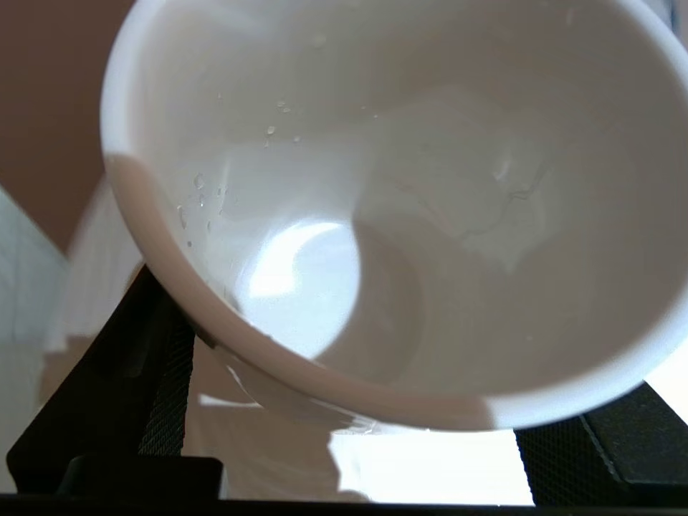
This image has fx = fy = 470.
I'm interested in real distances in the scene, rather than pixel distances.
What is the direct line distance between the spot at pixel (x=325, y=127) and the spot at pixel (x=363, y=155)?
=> 15 mm
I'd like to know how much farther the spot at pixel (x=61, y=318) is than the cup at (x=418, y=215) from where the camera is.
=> 107 mm
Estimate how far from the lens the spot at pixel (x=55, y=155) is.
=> 287 mm
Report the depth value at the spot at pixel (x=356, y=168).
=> 132 mm
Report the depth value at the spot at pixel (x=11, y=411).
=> 226 mm
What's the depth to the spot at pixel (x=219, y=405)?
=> 233 mm
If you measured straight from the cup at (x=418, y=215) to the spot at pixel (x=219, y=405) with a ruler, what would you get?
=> 158 mm
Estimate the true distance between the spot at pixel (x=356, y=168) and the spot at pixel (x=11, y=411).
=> 226 mm
